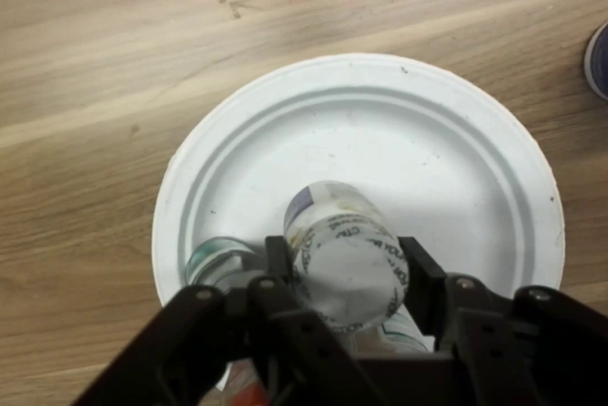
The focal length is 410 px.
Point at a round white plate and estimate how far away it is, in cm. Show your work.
Location: (393, 150)
Opposite edges: (163, 180), (552, 172)
Span in pixels = √((552 - 163)² + (180 - 172)²) = 389 px
Actual span ≈ 19.8 cm
Distance = focal length × actual span / span in pixels = 410 × 19.8 / 389 = 20.9 cm
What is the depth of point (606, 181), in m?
0.220
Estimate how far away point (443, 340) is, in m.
0.119
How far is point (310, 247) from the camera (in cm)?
14.2
